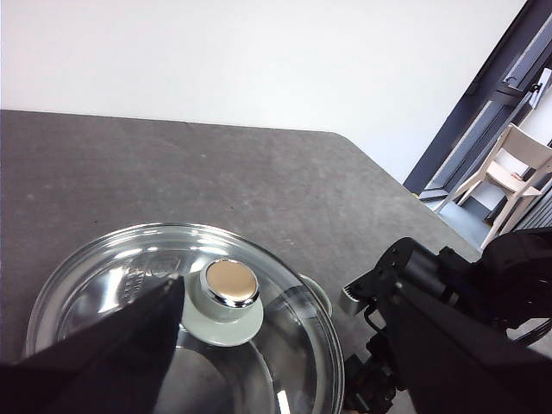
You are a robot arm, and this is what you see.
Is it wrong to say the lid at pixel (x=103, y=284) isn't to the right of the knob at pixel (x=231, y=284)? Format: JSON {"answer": "no"}
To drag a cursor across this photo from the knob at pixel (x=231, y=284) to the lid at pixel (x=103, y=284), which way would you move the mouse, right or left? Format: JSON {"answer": "left"}
